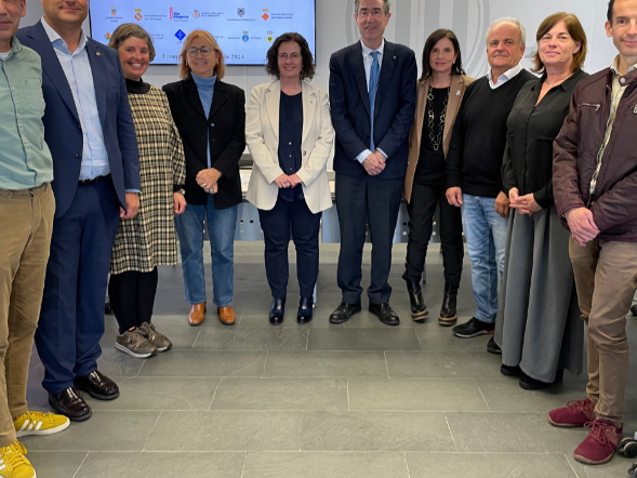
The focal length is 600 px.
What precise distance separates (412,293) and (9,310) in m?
2.29

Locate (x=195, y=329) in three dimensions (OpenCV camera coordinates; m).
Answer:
(-0.75, 0.55, 3.67)

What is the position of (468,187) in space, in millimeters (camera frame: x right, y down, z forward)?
(827, -284, 3276)

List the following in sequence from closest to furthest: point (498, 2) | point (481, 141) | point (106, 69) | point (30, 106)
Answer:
1. point (30, 106)
2. point (106, 69)
3. point (481, 141)
4. point (498, 2)

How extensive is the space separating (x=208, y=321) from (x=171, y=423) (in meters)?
1.17

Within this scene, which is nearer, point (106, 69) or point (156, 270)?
point (106, 69)

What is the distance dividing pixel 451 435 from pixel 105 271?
1688 mm

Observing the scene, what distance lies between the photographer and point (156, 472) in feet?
7.52

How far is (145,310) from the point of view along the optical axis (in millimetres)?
3339

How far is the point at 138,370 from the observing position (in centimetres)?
315

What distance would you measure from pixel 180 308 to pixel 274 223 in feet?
3.12

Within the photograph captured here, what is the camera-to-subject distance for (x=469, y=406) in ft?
9.08

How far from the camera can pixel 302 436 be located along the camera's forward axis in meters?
2.53

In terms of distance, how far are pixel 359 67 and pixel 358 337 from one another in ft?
5.16

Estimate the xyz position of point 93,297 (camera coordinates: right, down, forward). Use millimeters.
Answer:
(-1028, 268, 2749)

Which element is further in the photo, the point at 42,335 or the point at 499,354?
the point at 499,354

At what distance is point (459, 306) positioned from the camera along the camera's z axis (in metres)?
4.03

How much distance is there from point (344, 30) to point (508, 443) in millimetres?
3889

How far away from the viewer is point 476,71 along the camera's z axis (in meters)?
5.31

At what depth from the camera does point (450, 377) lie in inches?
120

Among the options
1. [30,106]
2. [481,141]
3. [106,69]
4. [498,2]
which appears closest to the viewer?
[30,106]

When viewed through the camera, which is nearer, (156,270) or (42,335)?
(42,335)

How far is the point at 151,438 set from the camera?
8.28 feet
